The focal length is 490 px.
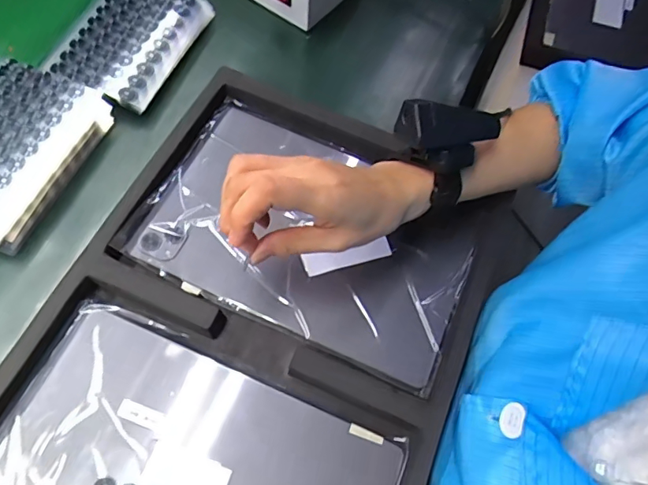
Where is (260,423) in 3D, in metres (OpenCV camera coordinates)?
(-0.044, 0.126, 0.337)

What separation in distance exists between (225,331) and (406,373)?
139 mm

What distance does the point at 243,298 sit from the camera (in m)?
0.376

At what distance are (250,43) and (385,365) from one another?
0.380 meters

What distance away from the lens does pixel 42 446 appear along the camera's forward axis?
0.320m

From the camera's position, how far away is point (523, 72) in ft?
2.371

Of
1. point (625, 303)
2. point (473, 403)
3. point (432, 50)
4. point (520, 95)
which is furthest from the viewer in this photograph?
point (520, 95)

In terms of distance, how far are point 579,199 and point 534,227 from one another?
38.1 cm

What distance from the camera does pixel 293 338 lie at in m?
0.366

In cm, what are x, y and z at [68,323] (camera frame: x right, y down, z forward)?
(-18.7, 5.9, 35.6)

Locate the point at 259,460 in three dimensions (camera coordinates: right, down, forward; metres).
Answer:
(-0.043, 0.147, 0.329)

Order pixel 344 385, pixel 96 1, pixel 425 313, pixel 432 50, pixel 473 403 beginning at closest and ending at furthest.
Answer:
pixel 473 403 → pixel 344 385 → pixel 425 313 → pixel 96 1 → pixel 432 50

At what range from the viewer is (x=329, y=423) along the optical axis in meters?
0.342

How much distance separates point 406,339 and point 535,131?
19.6 cm

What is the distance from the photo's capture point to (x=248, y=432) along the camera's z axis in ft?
1.094

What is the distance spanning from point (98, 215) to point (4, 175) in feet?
0.242

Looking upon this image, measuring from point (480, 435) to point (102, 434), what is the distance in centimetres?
24.4

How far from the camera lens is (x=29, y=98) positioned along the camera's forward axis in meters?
0.411

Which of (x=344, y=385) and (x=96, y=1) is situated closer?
(x=344, y=385)

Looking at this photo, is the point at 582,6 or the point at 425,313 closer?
the point at 425,313

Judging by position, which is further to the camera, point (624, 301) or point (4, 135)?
point (4, 135)

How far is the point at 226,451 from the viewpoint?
32.7 centimetres

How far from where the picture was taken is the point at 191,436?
330 mm
